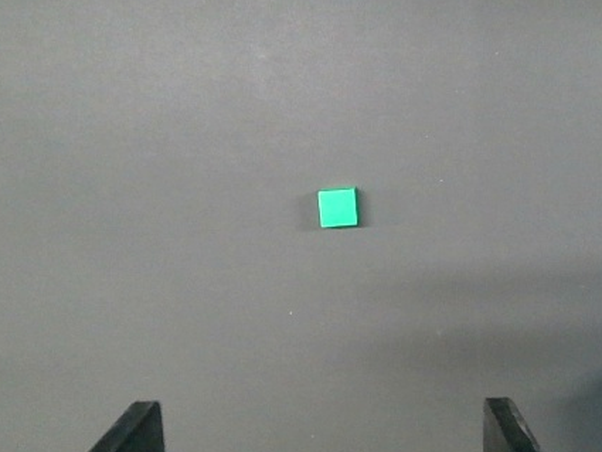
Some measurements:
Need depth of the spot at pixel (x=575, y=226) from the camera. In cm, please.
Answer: 53.9 centimeters
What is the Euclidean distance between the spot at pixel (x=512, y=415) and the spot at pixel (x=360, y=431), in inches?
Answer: 19.9 inches
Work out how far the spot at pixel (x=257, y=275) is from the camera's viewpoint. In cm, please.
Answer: 59.5 centimeters
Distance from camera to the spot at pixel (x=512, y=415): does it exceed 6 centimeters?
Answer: Yep
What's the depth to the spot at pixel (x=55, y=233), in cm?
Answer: 61.3 centimeters
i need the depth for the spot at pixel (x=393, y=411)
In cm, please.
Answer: 59.5 centimeters
